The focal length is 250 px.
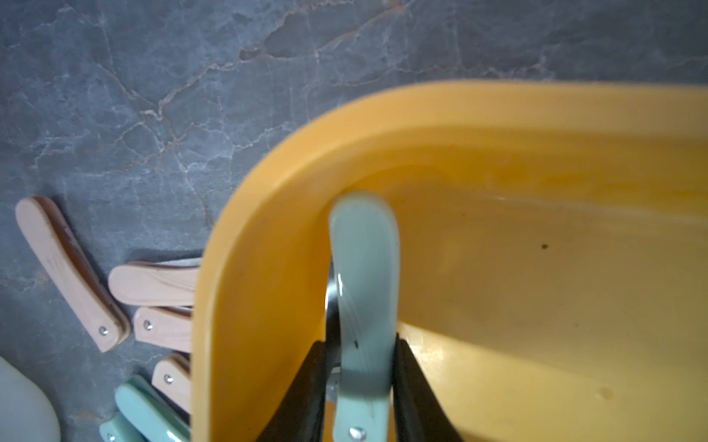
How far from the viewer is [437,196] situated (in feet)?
0.315

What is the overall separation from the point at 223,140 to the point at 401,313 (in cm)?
10.9

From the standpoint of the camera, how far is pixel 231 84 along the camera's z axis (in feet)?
0.361

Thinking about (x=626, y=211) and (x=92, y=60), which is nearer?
(x=626, y=211)

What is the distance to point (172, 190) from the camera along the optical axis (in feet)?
0.415

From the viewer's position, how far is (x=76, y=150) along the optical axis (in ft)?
0.454

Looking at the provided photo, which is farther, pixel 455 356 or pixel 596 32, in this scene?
pixel 455 356

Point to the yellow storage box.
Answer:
(267,184)

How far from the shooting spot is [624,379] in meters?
0.090

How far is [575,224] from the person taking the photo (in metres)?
0.087

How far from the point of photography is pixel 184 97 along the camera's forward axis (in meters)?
0.117

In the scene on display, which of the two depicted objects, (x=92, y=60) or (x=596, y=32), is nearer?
(x=596, y=32)

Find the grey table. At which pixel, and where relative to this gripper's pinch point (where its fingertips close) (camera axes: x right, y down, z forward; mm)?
[153,95], offset (-98, -105, 25)

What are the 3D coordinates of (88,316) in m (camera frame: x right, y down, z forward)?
(-0.157, 0.056, 0.146)

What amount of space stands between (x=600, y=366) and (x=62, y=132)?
27.7cm

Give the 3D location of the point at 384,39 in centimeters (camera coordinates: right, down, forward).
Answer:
(1.1, -6.1, 9.3)

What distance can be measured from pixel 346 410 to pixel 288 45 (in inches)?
5.18

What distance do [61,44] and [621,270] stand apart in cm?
27.0

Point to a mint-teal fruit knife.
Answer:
(364,268)

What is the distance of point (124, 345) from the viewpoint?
154 mm
